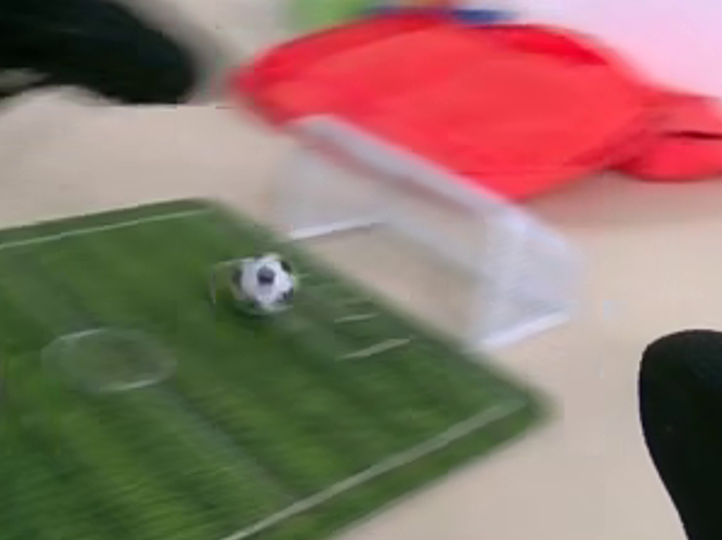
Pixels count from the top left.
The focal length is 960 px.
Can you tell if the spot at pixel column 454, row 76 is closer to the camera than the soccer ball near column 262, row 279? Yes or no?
No.
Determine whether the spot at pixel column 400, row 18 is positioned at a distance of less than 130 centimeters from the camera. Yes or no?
Yes.
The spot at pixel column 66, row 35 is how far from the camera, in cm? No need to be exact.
29
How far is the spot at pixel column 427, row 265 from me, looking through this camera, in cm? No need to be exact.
42
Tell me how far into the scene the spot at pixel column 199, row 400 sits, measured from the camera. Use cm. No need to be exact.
30
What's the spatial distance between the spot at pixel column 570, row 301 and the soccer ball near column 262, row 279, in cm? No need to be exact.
14
